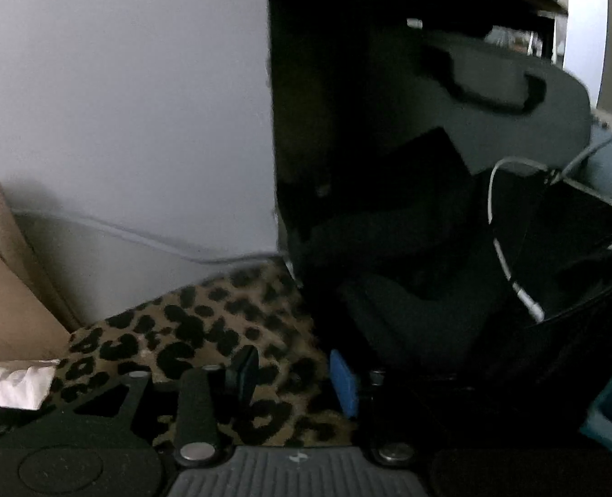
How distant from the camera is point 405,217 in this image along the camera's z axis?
0.291 metres

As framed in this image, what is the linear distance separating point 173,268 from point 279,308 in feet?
0.288

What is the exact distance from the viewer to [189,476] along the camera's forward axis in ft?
0.153

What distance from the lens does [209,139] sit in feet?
0.655

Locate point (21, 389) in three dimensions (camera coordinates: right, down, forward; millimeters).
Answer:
(-266, 124, 210)

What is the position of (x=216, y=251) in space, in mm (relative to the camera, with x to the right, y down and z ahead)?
(-66, 2, 246)

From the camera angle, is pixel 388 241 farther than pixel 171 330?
Yes

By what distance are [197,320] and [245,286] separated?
43 millimetres

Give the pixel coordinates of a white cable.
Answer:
(499, 247)

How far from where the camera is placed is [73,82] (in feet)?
0.500

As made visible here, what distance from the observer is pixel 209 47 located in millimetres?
167

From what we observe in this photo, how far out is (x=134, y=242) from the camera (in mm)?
224

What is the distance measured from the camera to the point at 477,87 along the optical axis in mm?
333

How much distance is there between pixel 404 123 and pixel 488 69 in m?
0.132

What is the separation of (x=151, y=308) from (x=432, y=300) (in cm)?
20.6

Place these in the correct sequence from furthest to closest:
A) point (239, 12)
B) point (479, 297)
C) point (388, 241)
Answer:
point (388, 241)
point (479, 297)
point (239, 12)

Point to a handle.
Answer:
[494, 105]

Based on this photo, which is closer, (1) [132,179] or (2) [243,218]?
(1) [132,179]

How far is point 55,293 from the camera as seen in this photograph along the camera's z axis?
0.736 ft
